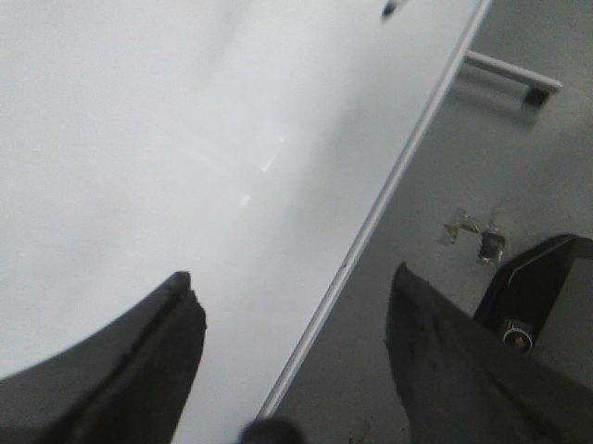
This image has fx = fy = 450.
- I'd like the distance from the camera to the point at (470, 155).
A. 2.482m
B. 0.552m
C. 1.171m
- C. 1.171m
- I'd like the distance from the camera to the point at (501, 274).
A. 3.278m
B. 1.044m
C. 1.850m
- B. 1.044m
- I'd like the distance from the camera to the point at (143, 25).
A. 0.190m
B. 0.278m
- B. 0.278m
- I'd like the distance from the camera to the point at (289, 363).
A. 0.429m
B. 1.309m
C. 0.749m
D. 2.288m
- A. 0.429m
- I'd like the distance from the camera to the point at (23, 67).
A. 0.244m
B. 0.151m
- A. 0.244m
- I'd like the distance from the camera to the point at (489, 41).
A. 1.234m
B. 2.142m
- A. 1.234m
